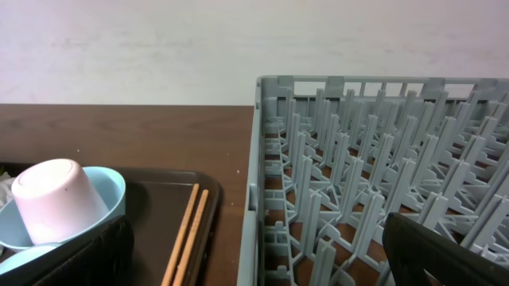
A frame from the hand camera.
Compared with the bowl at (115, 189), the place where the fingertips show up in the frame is lower.
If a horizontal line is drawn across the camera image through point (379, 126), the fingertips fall below it.
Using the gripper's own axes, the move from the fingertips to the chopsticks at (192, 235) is 3 inches to the left, 6 inches down and 6 inches forward.
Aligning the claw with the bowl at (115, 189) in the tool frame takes 7 inches to the left and 4 inches down.
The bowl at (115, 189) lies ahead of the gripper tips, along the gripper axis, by 7 inches.
